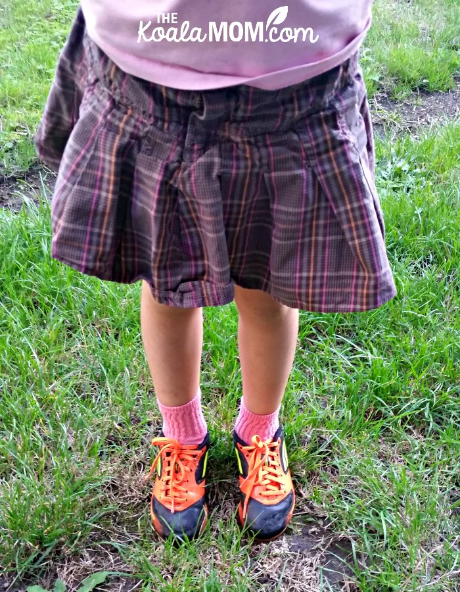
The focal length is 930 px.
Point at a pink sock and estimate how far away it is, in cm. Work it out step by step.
Location: (184, 421)
Endpoints: (156, 397), (204, 438)
Size in pixels = sqrt((204 - 156)**2 + (438 - 397)**2) = 63 px
Physical size ~ 8.6 cm
Depth = focal length * physical size / size in pixels = 930 * 8.6 / 63 = 127.0 cm
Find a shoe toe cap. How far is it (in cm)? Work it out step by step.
Location: (181, 519)
Endpoints: (156, 517), (204, 519)
Size in pixels = sqrt((204 - 156)**2 + (519 - 517)**2) = 48 px
Physical size ~ 6.3 cm
Depth = focal length * physical size / size in pixels = 930 * 6.3 / 48 = 122.1 cm
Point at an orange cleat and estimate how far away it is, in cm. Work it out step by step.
Location: (265, 485)
Endpoints: (258, 435), (269, 539)
Size in pixels = sqrt((269 - 258)**2 + (539 - 435)**2) = 105 px
Physical size ~ 14.3 cm
Depth = focal length * physical size / size in pixels = 930 * 14.3 / 105 = 126.7 cm
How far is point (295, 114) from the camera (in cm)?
99.7
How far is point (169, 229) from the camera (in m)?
1.043
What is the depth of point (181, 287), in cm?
107.4
